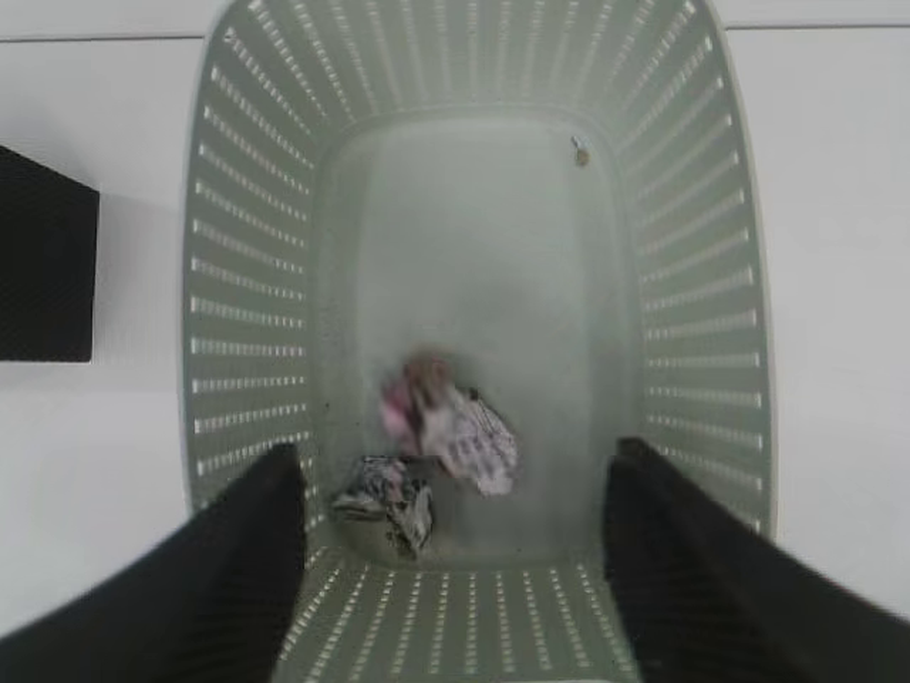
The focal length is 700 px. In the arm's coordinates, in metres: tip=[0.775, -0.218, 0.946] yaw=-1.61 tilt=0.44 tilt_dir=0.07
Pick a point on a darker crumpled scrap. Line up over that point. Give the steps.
Darker crumpled scrap: at (386, 498)
Going straight down, the gripper lands at: (464, 382)
Offset right in the image ≈ -0.028 m
Offset up in the image ≈ -0.040 m
Image right, in the arm's axes = (cos(yaw), sin(yaw)) = (cos(-1.61), sin(-1.61)) = (-0.039, -0.999)
Image up, in the arm's axes = (-sin(yaw), cos(yaw)) = (0.999, -0.039)
Move = offset right * image right + offset up * image up = -0.028 * (-0.039, -0.999) + (-0.040) * (0.999, -0.039) = (-0.039, 0.030) m
New position = tip + move = (0.775, -0.218) + (-0.039, 0.030) = (0.736, -0.188) m
Distance to move = sqrt((-0.039)^2 + 0.030^2) = 0.049 m
Already lined up (within 0.02 m)? 0.049 >= 0.02, so no
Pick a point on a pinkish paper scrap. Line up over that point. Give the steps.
Pinkish paper scrap: at (448, 427)
Going straight down, the gripper lands at: (464, 382)
Offset right in the image ≈ -0.006 m
Offset up in the image ≈ -0.016 m
Image right, in the arm's axes = (cos(yaw), sin(yaw)) = (cos(-1.61), sin(-1.61)) = (-0.039, -0.999)
Image up, in the arm's axes = (-sin(yaw), cos(yaw)) = (0.999, -0.039)
Move = offset right * image right + offset up * image up = -0.006 * (-0.039, -0.999) + (-0.016) * (0.999, -0.039) = (-0.016, 0.007) m
New position = tip + move = (0.775, -0.218) + (-0.016, 0.007) = (0.759, -0.211) m
Distance to move = sqrt((-0.016)^2 + 0.007^2) = 0.017 m
Already lined up (within 0.02 m)? 0.017 < 0.02, so yes
